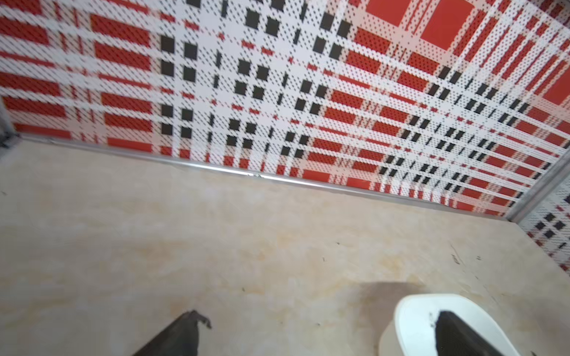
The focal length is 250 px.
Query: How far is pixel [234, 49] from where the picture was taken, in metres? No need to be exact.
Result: ~0.41 metres.
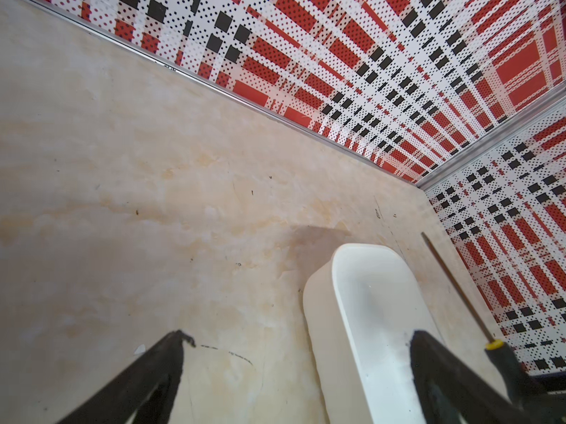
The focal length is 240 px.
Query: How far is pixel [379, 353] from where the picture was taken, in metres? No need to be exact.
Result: ~0.29 metres.
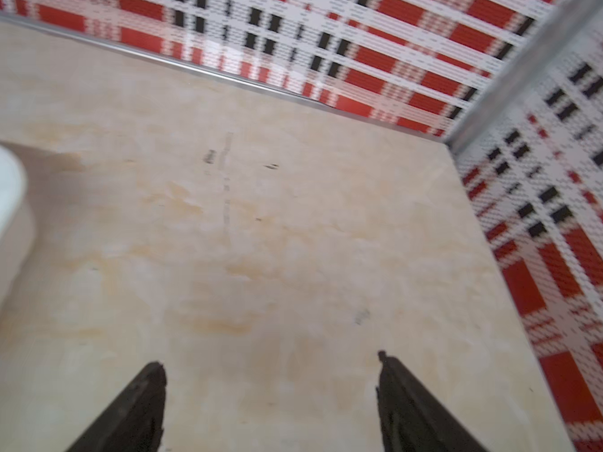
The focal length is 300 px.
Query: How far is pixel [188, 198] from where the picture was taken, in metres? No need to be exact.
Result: ~0.32 metres.
